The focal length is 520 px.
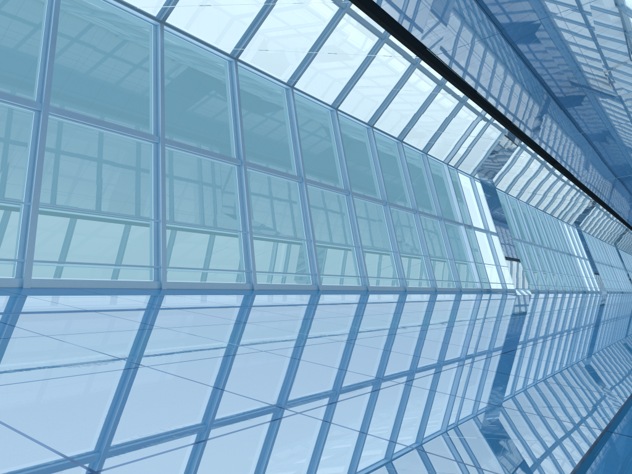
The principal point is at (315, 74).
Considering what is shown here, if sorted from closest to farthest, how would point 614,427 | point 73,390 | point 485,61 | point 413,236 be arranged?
point 73,390
point 614,427
point 485,61
point 413,236

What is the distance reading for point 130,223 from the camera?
170ft

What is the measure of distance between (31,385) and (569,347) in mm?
4951

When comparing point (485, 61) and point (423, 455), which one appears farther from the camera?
point (485, 61)

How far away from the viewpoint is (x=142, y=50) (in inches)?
2280

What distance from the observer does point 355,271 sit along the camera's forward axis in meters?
36.2

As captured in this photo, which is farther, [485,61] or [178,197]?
[178,197]

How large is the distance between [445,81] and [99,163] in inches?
2105

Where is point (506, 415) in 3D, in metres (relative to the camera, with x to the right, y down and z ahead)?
(0.90, 1.61, 2.46)

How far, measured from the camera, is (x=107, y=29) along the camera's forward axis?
59.2 meters

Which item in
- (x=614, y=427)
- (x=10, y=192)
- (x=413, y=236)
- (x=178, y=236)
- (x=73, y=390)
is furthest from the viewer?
(x=10, y=192)

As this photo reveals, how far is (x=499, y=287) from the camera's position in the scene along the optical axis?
1831 centimetres

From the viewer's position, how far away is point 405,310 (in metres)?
7.71

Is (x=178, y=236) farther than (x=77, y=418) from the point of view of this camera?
Yes

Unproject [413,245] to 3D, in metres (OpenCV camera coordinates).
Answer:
(6.54, 11.51, 35.15)

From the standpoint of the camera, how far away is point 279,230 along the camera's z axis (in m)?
42.8

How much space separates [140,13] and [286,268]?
35.5m

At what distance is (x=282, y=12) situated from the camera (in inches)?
290

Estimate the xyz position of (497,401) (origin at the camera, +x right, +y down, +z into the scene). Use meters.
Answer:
(0.94, 1.70, 2.71)

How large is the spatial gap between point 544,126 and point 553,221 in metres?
26.4

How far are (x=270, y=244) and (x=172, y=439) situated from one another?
142 ft

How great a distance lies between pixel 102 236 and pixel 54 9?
50720 millimetres

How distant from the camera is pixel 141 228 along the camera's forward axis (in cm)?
5118
